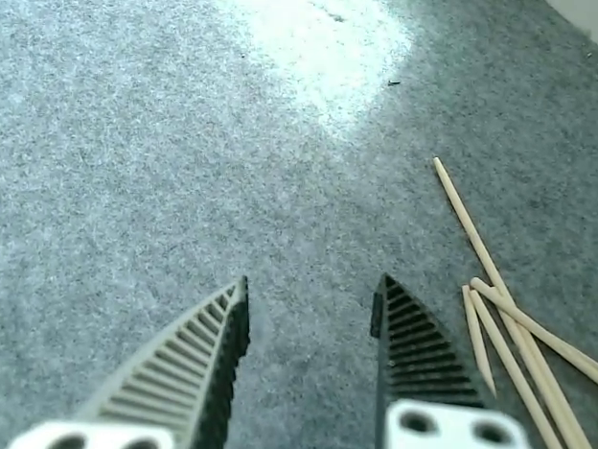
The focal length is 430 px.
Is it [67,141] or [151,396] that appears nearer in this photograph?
[151,396]

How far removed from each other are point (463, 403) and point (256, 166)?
0.546 ft

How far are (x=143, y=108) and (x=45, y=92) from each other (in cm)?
4.9

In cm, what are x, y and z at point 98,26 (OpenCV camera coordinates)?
(-11.8, -11.6, 25.5)

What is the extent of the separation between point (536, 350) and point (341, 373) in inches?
3.82

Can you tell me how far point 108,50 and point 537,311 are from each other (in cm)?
27.4

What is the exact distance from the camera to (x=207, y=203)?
213mm

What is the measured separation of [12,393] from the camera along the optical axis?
164 millimetres

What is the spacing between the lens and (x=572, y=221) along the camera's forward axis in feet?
0.855

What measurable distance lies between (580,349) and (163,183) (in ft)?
0.745

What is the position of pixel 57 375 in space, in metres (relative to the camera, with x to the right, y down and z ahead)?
(-0.095, 0.059, 0.170)

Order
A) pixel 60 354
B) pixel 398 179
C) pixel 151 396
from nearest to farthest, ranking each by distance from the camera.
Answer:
pixel 151 396 < pixel 60 354 < pixel 398 179

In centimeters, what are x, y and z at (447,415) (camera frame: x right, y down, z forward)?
(2.6, 3.3, 7.7)

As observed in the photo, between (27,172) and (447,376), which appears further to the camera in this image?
(27,172)

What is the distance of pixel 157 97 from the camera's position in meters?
0.242

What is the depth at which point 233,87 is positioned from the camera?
25.8cm

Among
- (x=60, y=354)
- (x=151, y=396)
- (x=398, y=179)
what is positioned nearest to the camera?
(x=151, y=396)

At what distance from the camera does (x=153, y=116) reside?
0.235 metres

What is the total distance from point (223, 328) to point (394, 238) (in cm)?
13.6

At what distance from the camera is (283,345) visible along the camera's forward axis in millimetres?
189

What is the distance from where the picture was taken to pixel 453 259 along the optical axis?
22.9cm

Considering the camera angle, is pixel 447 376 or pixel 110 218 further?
pixel 110 218

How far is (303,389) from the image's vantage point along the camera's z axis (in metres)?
0.187
